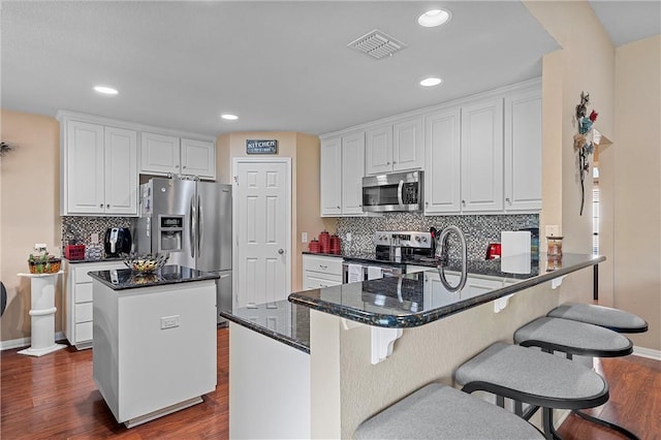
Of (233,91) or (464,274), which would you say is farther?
(233,91)

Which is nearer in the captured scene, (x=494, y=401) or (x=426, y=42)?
(x=494, y=401)

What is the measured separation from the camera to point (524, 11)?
6.63ft

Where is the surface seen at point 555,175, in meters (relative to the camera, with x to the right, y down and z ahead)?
(1.43, -0.29, 2.34)

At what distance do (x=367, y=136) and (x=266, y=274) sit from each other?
210cm

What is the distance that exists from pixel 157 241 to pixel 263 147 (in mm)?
1696

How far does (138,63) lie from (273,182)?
226 cm

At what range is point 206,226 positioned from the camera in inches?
174

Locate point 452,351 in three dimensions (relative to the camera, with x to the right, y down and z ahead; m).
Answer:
(0.48, 0.52, 1.45)

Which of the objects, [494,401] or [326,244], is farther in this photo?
[326,244]

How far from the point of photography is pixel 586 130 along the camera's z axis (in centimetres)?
266

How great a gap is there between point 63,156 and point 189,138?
1352mm

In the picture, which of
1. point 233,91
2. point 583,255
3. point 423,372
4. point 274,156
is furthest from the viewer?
point 274,156

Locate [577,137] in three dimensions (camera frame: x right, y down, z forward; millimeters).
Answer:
(1716, -570, 2559)

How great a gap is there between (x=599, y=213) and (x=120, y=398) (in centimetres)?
450

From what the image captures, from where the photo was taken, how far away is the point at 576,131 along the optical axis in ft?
8.55

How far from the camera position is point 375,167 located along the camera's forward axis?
14.0 ft

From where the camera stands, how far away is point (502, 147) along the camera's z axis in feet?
10.5

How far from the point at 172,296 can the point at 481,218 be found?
291 cm

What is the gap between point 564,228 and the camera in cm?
238

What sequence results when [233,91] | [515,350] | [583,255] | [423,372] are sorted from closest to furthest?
[423,372]
[515,350]
[583,255]
[233,91]

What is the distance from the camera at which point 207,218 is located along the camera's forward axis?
14.5 feet

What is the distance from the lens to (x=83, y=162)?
3951mm
